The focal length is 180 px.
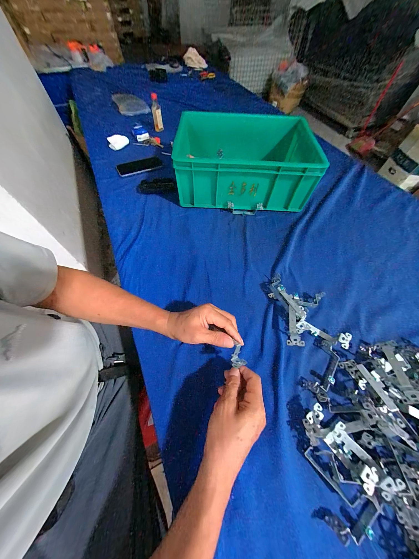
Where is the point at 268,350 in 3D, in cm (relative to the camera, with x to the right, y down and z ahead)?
(11.9, 14.3, 36.5)

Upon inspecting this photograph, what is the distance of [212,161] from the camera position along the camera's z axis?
0.452 m

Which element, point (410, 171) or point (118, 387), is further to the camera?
point (410, 171)

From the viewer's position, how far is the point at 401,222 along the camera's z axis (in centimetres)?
55.7

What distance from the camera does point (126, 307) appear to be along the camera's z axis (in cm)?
32.9

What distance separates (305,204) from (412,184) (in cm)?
174.7

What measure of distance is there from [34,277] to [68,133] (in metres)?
1.466

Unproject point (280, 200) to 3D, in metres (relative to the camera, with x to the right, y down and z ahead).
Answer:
(0.215, -0.238, 0.548)

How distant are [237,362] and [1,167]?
144.6 centimetres

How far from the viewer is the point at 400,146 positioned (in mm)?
1476

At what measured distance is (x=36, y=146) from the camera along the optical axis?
0.984 m

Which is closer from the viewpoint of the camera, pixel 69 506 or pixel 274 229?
pixel 69 506

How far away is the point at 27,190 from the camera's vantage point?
1008mm

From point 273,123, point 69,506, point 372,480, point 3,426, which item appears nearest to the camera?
point 3,426

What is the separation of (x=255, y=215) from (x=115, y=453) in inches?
25.69

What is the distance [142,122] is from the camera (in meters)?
0.837

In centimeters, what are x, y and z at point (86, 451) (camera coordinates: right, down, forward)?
(-22.1, 31.0, 32.5)

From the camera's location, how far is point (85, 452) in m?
0.324

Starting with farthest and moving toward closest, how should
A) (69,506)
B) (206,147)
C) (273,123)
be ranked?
1. (206,147)
2. (273,123)
3. (69,506)

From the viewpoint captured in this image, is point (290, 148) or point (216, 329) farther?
point (290, 148)

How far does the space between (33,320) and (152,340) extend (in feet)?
0.657

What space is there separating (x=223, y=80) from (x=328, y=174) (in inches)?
42.05

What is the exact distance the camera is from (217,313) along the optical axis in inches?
12.35
